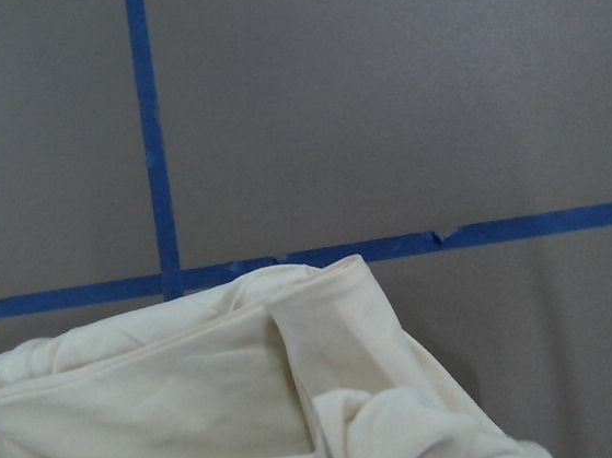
**is the surface at <69, 138> nearer to camera compared to the surface at <565, 148>
Write 1 for yes and 0 for no.**
0

**Where along the depth axis is the surface at <322, 83>, counting from the camera? [inches] Number only.**
9.6

**Depth of the surface at <263, 167> from the viewer? [inches] Number only.**
9.7

**For the surface at <391, 421> and the surface at <434, 179>, which is farther from the camera?**
surface at <434, 179>

**distance the surface at <532, 130> and the surface at <69, 138>
[inches] Number only.**
8.9

